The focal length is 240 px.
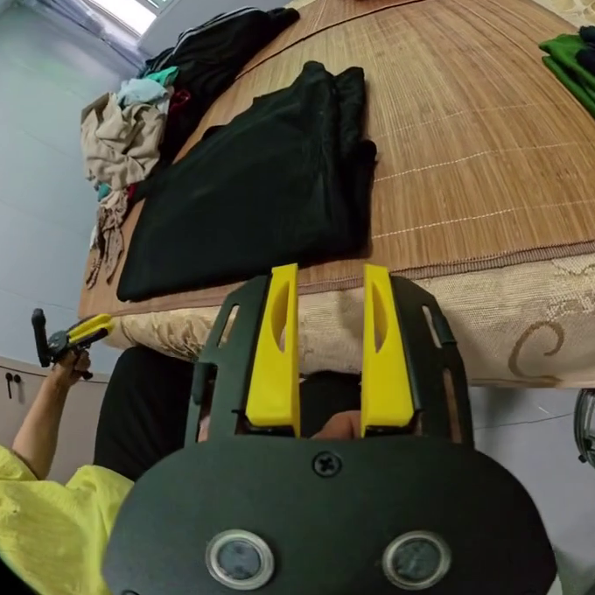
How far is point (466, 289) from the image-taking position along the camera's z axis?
162mm

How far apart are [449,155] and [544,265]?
0.470ft

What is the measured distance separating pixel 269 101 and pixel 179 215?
28.1cm

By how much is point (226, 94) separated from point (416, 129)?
708 millimetres

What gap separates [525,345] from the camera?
0.457ft

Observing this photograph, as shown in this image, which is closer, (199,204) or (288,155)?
(288,155)

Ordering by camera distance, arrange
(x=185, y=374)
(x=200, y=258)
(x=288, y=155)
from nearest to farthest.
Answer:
(x=288, y=155)
(x=200, y=258)
(x=185, y=374)

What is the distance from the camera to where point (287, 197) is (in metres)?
0.268

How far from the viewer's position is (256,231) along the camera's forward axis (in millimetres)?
288

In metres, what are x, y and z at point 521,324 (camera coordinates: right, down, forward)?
(0.170, 0.024, 0.136)

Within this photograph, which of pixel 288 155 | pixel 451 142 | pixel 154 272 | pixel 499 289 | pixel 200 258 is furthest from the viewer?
pixel 154 272

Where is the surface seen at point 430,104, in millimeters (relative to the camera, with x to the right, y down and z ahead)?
(156, -237, 210)

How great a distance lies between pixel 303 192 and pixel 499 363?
10.39 inches

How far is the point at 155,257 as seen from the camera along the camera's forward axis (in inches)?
17.91

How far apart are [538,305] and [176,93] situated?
1.023 meters

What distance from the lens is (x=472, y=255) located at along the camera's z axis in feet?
0.530

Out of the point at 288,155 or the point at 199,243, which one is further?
the point at 199,243

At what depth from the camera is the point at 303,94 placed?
289 millimetres

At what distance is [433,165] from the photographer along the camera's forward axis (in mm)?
196

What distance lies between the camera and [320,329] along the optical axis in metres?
0.238

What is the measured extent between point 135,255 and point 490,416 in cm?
106.8

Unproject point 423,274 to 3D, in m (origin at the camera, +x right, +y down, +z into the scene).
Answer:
(0.104, -0.019, 0.184)
